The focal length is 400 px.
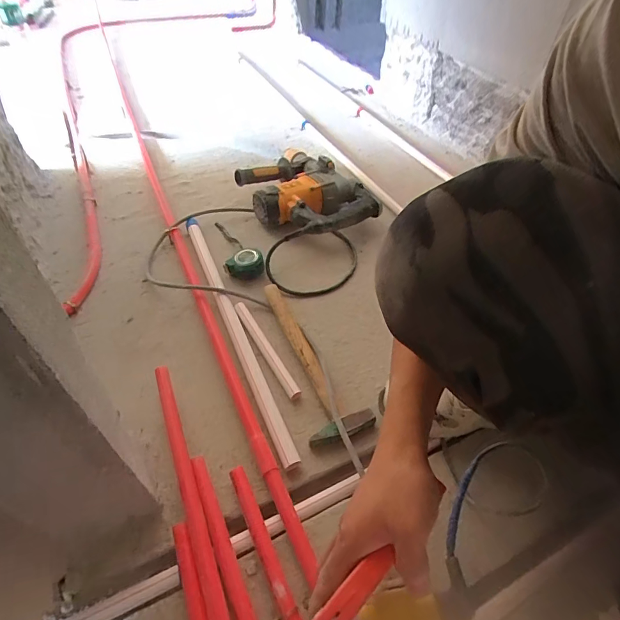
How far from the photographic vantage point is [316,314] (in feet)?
2.42

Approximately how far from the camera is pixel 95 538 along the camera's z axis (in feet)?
1.55

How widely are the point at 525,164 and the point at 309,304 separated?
555 millimetres

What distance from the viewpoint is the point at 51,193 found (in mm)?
1003

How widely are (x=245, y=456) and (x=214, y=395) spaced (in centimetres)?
11.7

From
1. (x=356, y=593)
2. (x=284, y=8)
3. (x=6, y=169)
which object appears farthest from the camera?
(x=284, y=8)

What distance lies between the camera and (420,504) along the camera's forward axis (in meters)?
0.32

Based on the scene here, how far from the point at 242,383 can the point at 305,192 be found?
1.511 ft

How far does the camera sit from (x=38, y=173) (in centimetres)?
102.9

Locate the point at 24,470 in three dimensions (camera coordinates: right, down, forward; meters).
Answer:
(-0.243, 0.137, 0.344)

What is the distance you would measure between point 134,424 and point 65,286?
36.4 centimetres

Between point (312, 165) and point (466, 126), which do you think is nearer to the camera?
point (312, 165)

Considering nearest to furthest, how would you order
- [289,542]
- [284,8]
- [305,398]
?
[289,542] < [305,398] < [284,8]

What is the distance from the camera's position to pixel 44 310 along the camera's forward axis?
32.0 cm

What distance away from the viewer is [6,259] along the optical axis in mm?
273

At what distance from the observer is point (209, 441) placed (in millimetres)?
571

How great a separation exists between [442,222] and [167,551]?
502 mm

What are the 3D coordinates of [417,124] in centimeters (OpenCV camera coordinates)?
(35.5, -61.1, 132.7)

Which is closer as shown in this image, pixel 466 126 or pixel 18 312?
pixel 18 312

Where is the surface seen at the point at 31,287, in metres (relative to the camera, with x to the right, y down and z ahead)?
(-0.213, -0.017, 0.308)

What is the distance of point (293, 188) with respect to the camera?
882mm

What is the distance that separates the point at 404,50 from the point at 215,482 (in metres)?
1.37

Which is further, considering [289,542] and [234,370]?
[234,370]
